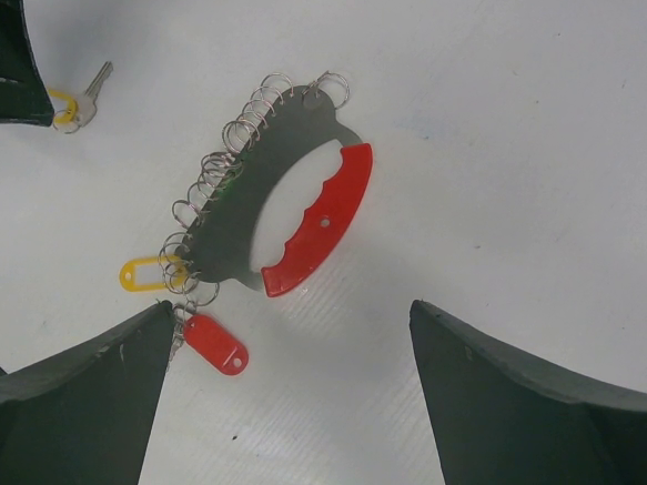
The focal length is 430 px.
<question>is the red tag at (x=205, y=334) close enough for the fingertips if they can only reach 300 millimeters?</question>
<answer>yep</answer>
<question>In terms of horizontal position, is the red curved clip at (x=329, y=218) to the right of the gripper?</question>
<answer>yep</answer>
<question>Relative to the photo, should the red tag be pushed down or up so it arrives at the red curved clip?</question>
<answer>up</answer>
<question>Picture the gripper moving 200 millimeters forward the way it points: would its fingertips end up short of the red curved clip?</question>
<answer>nope</answer>
